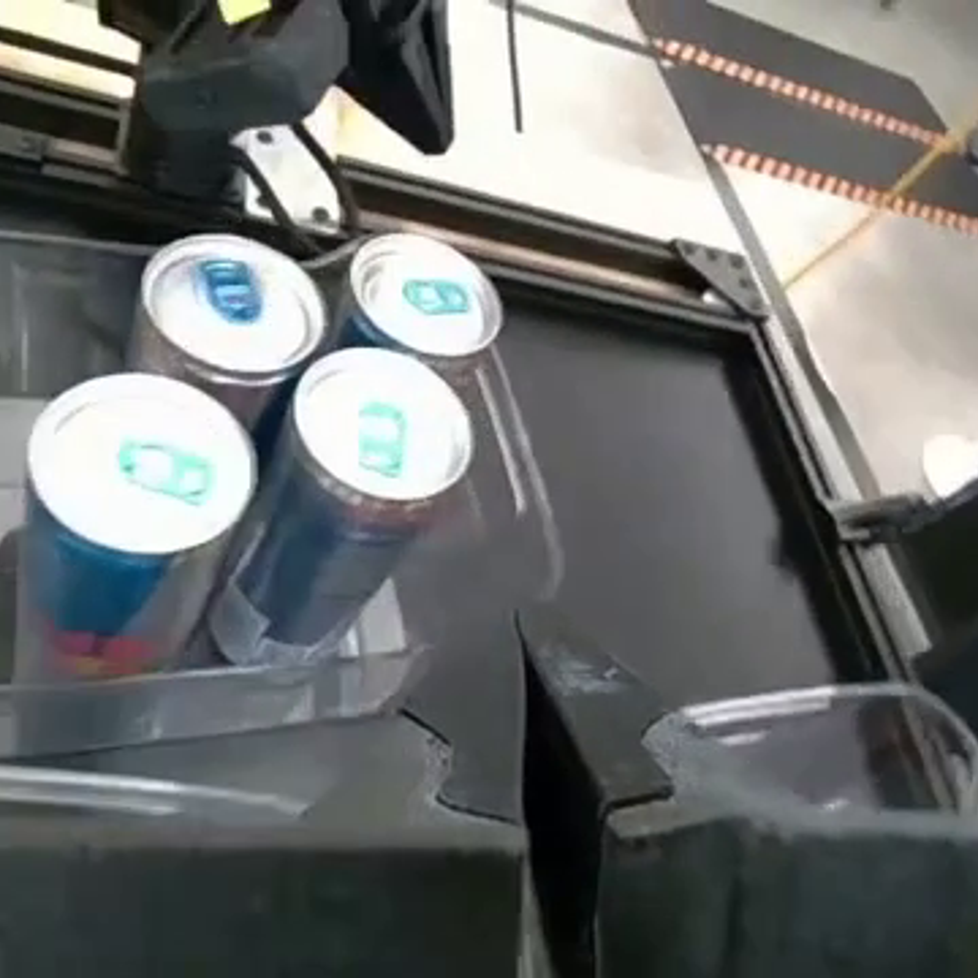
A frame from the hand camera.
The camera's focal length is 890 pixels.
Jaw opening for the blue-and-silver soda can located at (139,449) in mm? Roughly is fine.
48

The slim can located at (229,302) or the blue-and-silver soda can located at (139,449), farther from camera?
slim can

